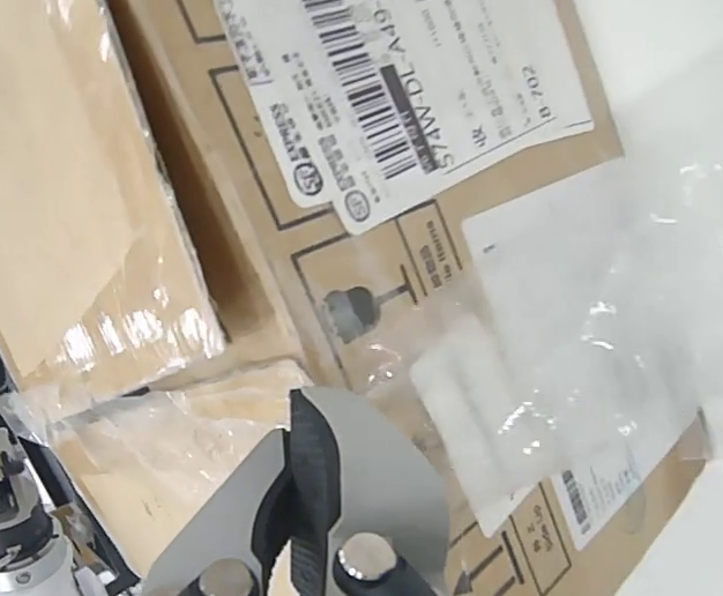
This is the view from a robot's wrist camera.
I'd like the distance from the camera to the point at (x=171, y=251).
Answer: 12.6 centimeters
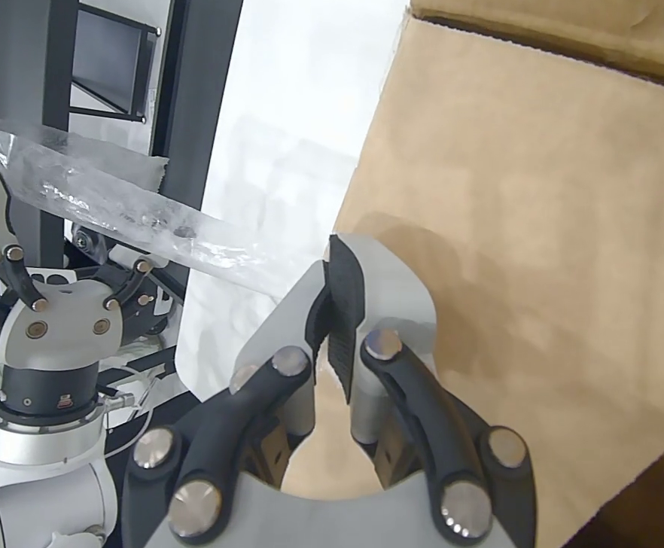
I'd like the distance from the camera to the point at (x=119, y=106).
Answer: 132.3 centimeters
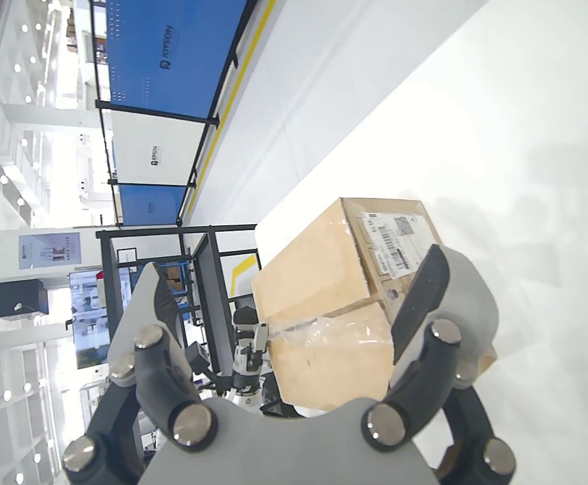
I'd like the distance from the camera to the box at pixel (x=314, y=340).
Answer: 36.6 centimeters
